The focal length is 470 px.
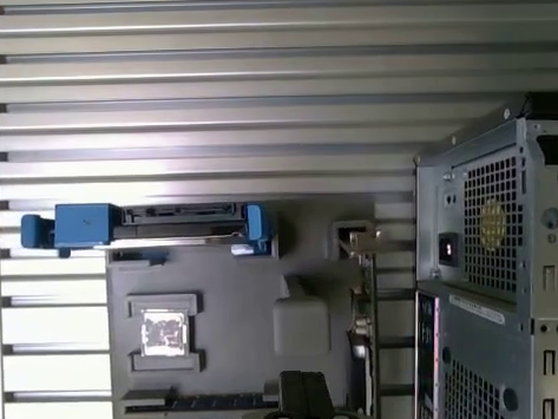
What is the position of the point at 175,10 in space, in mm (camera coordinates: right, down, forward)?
(-85, -162, 388)

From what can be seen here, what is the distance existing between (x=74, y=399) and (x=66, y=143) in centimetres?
21.0

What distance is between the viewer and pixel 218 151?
38.1 cm

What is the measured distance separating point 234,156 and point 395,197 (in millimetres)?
135

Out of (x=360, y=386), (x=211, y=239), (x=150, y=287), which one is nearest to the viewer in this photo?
(x=211, y=239)

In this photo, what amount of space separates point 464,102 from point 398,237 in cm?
12.2

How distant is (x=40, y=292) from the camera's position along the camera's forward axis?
37.2cm

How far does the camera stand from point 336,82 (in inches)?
15.17

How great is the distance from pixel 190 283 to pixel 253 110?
14.8 centimetres

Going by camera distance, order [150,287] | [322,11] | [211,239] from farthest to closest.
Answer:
1. [322,11]
2. [150,287]
3. [211,239]

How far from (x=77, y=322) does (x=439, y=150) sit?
0.309 metres

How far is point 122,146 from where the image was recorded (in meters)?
0.380

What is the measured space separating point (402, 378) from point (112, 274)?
0.816ft

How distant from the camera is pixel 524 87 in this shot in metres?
0.387

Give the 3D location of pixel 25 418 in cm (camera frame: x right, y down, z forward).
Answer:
(-21.0, 17.2, 36.6)

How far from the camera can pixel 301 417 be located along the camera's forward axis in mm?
112

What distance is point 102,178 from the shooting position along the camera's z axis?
1.242ft

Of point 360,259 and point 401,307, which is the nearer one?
point 360,259

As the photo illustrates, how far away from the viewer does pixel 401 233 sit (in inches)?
14.91

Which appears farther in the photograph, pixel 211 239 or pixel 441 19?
pixel 441 19

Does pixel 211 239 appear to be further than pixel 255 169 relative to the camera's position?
No

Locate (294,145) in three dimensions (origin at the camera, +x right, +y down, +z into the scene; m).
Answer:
(0.012, -0.051, 0.382)

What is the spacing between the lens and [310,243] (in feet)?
1.218
